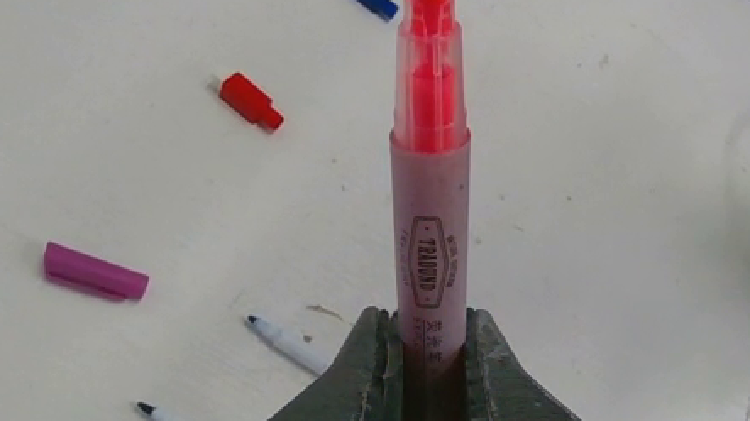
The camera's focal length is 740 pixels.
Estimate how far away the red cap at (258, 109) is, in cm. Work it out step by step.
Real size ≈ 3.6 cm
Opposite edges: (223, 80), (279, 126)
Size in pixels = √((279 − 223)² + (126 − 80)²) = 72 px
Depth = focal length × real size / size in pixels = 740 × 3.6 / 72 = 37.0 cm
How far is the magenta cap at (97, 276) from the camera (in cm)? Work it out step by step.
Real size ≈ 4.1 cm
Opposite edges: (44, 258), (145, 292)
Size in pixels = √((145 − 44)² + (292 − 258)²) = 107 px
Depth = focal length × real size / size in pixels = 740 × 4.1 / 107 = 28.4 cm
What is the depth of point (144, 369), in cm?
29.9
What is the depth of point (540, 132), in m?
0.459
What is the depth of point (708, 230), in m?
0.481
